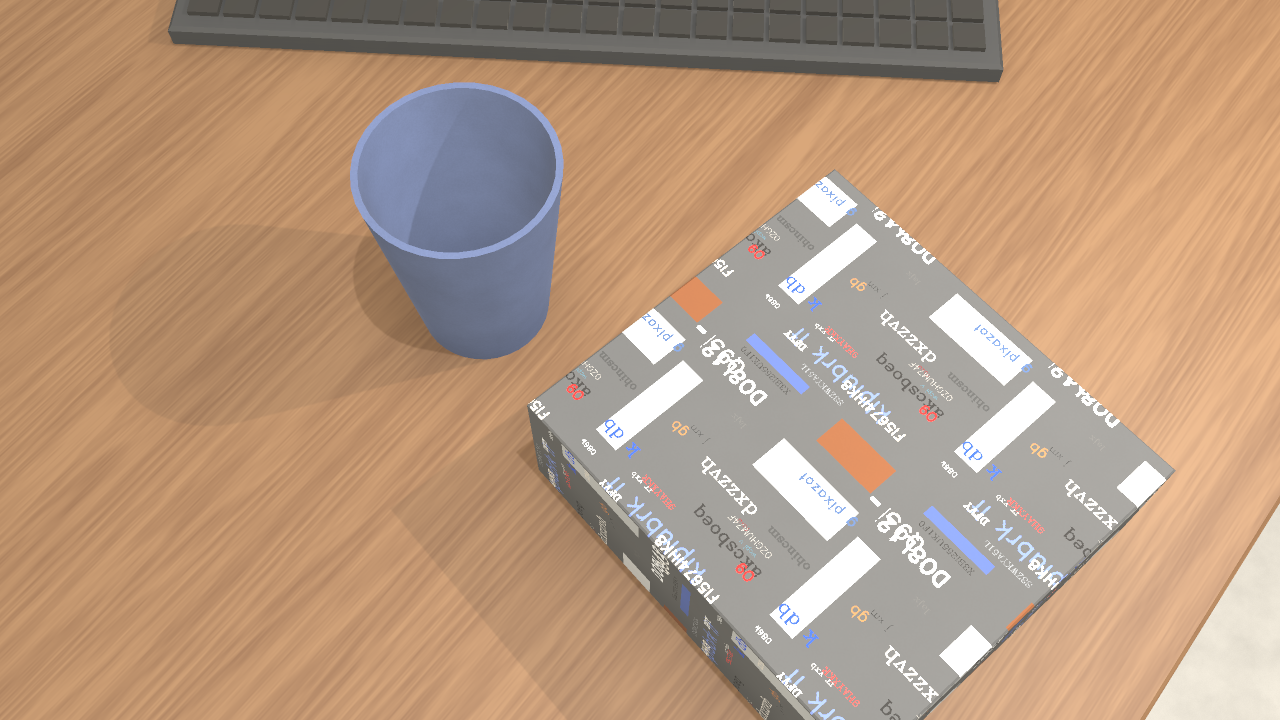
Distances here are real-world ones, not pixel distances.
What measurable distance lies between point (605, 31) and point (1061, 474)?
0.330m

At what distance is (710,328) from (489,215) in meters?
0.135

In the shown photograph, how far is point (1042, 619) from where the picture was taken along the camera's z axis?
0.577 m

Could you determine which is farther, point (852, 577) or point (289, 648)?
point (289, 648)

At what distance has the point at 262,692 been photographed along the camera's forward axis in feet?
1.851

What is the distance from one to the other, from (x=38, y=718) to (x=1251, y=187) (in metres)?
0.612

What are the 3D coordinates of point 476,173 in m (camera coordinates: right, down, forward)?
(-0.074, -0.084, 0.610)

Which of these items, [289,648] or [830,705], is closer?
[830,705]

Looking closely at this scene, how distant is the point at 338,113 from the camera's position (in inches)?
27.50

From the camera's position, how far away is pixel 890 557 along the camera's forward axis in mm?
517

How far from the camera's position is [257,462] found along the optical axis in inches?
24.05

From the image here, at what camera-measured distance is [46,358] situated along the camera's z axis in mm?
635

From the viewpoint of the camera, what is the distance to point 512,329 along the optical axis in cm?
61.0

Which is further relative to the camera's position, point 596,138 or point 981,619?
point 596,138

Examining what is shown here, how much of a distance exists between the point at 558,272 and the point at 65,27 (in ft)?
1.010

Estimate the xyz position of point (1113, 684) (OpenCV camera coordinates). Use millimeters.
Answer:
(197, 135, 565)

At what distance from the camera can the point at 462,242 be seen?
64.8cm

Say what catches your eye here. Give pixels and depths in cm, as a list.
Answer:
- box (839,465): 53.4 cm
